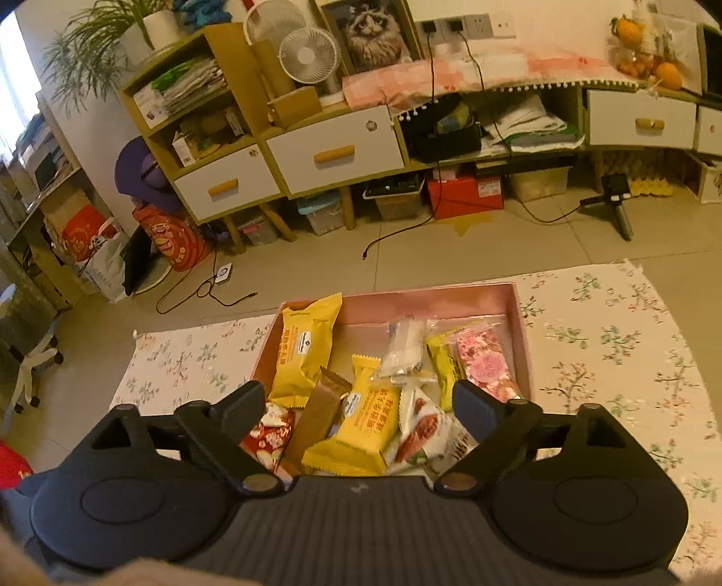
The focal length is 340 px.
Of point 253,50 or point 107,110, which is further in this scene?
point 107,110

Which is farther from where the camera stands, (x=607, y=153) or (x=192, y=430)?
(x=607, y=153)

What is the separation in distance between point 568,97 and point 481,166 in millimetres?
356

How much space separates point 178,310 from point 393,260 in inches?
32.20

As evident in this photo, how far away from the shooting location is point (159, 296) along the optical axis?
50.21 inches

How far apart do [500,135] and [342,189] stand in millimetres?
504

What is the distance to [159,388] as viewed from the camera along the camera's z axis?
413mm

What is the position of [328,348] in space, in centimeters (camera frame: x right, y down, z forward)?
(-2.9, 4.1, 33.2)

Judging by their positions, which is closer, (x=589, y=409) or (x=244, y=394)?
(x=589, y=409)

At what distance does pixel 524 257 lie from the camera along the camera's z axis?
799mm

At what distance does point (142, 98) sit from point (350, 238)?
2.857 feet

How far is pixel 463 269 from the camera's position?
2.769 feet

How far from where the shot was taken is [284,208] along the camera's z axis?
111.7cm

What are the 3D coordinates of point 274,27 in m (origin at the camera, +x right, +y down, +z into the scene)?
(-0.269, -0.891, 0.768)

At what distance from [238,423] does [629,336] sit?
1.132 ft

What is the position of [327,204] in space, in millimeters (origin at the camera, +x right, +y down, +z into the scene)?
(-99, -330, 1050)

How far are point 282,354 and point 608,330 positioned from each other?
1.078ft

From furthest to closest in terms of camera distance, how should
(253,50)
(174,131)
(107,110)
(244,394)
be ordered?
(107,110) → (174,131) → (253,50) → (244,394)

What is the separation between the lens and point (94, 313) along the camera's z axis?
1459 millimetres

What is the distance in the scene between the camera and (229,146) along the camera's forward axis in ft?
3.00

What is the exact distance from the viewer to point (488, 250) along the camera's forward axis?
858 mm

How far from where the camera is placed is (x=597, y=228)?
768 millimetres

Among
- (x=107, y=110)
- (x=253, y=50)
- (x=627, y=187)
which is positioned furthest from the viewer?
(x=107, y=110)
